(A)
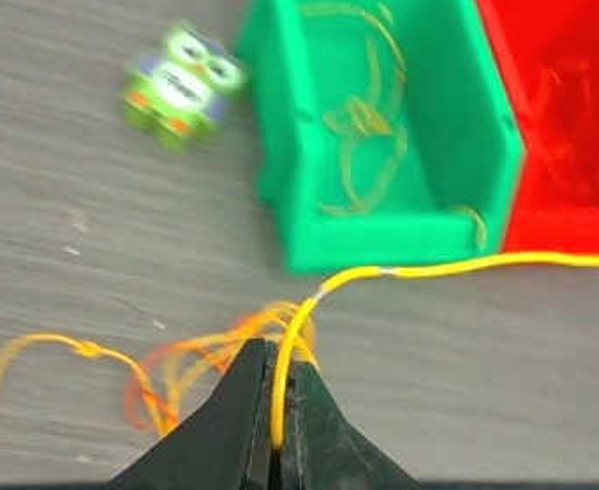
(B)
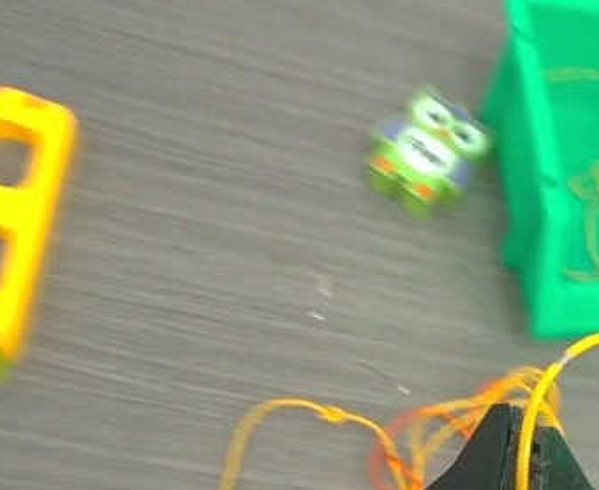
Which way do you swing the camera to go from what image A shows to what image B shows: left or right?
left
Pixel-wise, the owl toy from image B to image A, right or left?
left
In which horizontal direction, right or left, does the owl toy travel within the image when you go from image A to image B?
right
